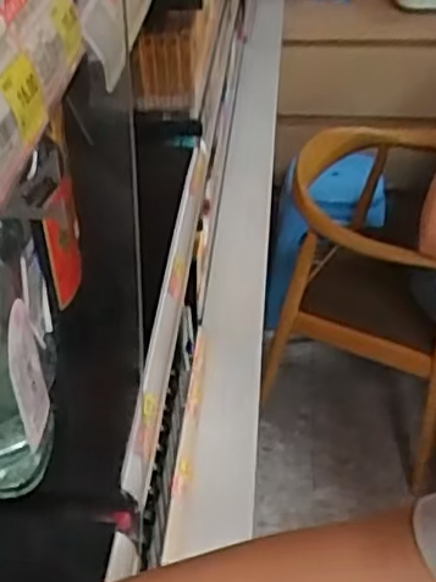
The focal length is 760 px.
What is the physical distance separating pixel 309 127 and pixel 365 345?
0.67 metres

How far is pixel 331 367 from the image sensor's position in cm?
207.4

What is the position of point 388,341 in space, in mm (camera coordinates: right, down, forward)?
(358, 113, 1658)

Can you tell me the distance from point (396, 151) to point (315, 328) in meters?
0.42

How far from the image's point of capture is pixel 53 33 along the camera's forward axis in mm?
298

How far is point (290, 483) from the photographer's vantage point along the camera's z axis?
1826 mm

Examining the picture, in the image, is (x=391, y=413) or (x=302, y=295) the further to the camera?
(x=391, y=413)

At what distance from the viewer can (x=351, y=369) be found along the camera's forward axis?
6.677ft

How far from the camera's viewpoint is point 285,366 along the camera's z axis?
7.068 feet

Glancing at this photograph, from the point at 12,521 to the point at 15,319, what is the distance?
148 mm

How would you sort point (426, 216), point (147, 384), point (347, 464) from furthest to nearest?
point (347, 464)
point (426, 216)
point (147, 384)

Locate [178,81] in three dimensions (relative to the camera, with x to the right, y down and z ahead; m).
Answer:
(-0.055, -0.273, 1.066)

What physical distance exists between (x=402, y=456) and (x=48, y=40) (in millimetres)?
1709

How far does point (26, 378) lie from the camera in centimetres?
53.0

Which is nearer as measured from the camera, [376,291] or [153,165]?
[153,165]

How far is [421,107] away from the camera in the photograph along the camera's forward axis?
6.859 ft

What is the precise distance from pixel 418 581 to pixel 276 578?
2.84 inches

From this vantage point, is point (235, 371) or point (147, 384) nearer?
point (147, 384)

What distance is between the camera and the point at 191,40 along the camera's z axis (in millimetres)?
987

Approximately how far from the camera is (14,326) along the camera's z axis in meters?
0.52

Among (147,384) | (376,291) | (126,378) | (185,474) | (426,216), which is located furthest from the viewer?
(376,291)

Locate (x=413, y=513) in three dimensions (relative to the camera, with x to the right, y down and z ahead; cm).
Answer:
(10.1, 11.6, 39.5)

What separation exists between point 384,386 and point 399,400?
57mm
